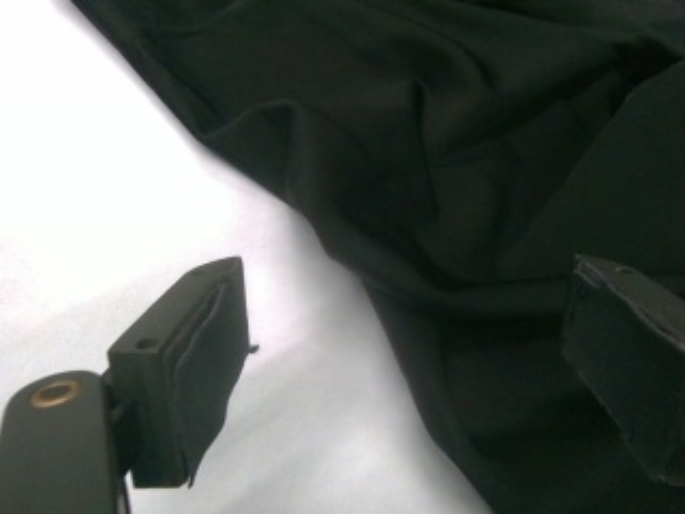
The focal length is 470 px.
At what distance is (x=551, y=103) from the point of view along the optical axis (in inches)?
7.79

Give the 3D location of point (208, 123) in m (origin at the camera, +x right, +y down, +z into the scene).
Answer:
(-0.049, -0.049, 0.173)

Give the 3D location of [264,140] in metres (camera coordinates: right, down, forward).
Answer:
(-0.027, -0.041, 0.166)

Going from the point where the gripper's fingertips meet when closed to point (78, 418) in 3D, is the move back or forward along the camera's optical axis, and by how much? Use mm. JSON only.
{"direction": "back", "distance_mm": 55}

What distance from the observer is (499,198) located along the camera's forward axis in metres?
0.170

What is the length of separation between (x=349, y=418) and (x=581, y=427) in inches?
2.41

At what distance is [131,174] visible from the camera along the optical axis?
0.527 feet

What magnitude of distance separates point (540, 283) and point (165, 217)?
0.409ft

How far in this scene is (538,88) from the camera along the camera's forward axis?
7.67 inches

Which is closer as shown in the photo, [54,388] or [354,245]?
[54,388]

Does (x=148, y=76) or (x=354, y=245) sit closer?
(x=354, y=245)

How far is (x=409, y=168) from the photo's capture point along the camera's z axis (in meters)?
0.170

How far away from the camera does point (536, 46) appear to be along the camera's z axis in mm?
206

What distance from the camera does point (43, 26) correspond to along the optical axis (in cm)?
18.8

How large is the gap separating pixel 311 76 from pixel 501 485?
0.163 metres

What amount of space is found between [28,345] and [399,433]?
0.345 ft

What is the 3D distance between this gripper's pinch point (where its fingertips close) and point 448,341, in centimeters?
3.2

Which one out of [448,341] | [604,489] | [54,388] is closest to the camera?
[54,388]

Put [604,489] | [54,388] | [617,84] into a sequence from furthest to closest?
[617,84] → [604,489] → [54,388]

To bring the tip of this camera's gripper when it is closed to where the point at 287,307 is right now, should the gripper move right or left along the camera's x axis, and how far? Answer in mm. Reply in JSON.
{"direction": "left", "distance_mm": 31}

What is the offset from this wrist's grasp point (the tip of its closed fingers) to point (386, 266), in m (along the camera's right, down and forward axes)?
(-0.001, -0.005, 0.023)

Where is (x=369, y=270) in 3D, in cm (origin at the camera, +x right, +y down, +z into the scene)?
(0.8, 0.4, 13.6)

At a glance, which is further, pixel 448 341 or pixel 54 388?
pixel 448 341

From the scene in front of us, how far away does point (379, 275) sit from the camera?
5.27 inches

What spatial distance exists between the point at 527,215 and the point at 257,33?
0.135 metres

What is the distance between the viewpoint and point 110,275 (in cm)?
14.2

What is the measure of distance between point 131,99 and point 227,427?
4.95 inches
